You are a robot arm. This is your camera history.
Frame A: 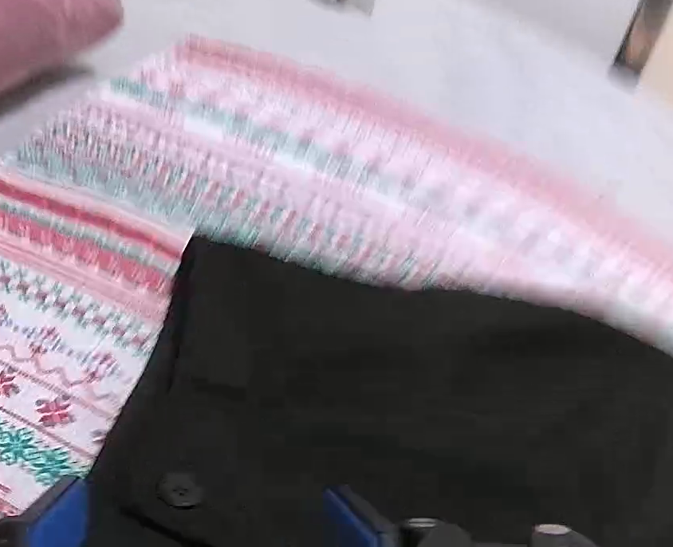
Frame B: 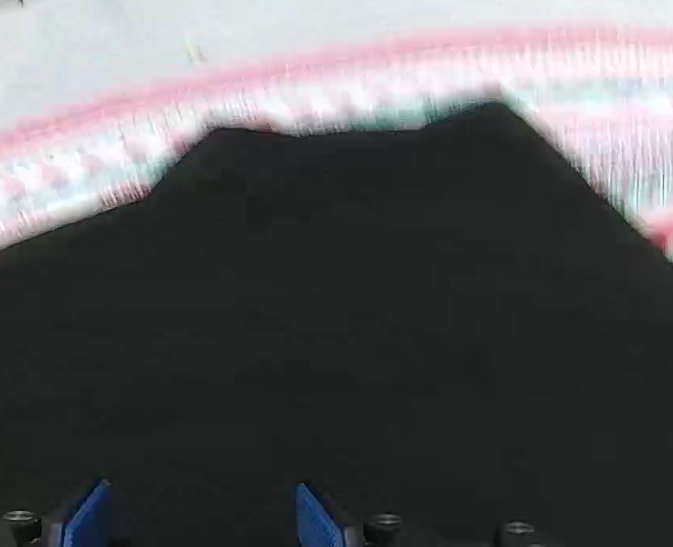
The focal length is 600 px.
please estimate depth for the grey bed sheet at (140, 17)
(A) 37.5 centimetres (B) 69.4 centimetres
(B) 69.4 centimetres

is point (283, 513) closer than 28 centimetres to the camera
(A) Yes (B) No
(A) Yes

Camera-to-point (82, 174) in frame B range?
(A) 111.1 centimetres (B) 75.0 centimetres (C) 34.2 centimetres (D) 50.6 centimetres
(C) 34.2 centimetres

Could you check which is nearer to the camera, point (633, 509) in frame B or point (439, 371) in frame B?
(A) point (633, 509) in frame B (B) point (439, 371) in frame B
(A) point (633, 509) in frame B

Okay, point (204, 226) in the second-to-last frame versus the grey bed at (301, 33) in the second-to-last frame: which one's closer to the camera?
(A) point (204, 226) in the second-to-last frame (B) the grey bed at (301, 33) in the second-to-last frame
(A) point (204, 226) in the second-to-last frame

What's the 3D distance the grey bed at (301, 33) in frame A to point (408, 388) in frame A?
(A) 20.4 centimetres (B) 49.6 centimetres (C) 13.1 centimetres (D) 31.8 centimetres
(B) 49.6 centimetres

